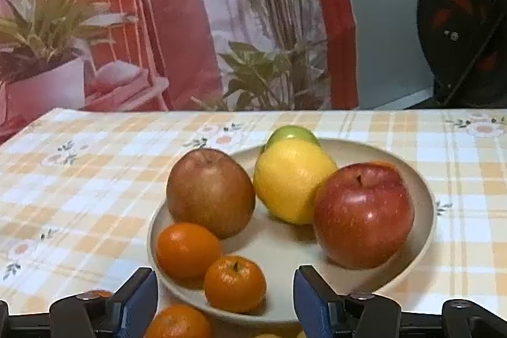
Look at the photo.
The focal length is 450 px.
Where in 3D space is the lemon, relative to the camera? Use the camera axes x right, y down, z forward and give the answer in cm.
=> [4.3, 0.6, 28.9]
Suppose the camera sits at the origin with axes x right, y down, z forward. Where, in cm, is the tangerine?
=> [-2.4, 8.7, 22.1]
